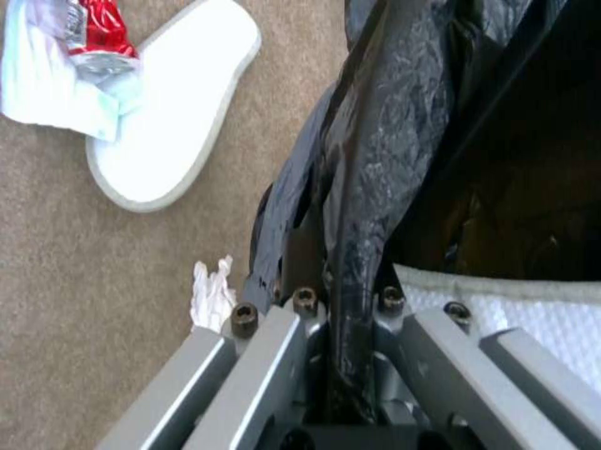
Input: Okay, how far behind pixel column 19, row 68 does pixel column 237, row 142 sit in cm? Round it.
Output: That's about 18 cm.
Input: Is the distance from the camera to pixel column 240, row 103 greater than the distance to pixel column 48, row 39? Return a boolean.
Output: True
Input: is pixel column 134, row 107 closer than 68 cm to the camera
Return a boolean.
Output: True
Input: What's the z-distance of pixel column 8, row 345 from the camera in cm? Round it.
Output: Roughly 24 cm from the viewpoint.
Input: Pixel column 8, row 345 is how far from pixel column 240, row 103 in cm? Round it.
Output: That's roughly 31 cm.
